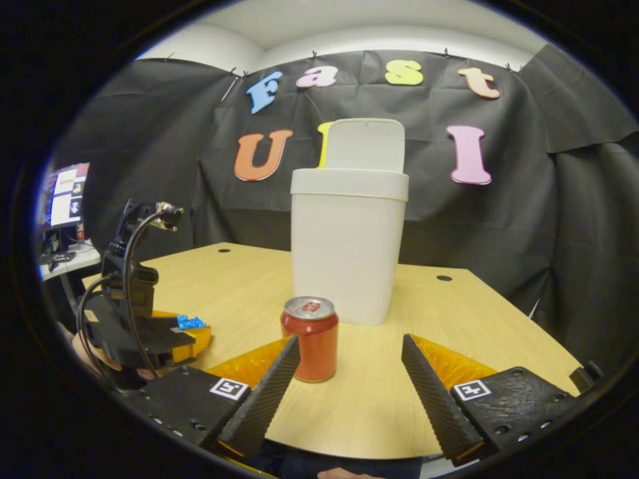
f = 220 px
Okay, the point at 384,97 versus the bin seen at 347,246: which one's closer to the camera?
bin seen at 347,246
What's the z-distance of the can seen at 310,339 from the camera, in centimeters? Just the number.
19.7
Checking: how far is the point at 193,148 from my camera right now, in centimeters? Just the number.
95.2
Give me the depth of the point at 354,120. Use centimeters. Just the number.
45.7
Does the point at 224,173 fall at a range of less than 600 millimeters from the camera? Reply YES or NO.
NO
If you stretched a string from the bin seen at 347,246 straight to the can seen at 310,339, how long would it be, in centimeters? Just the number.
18.1
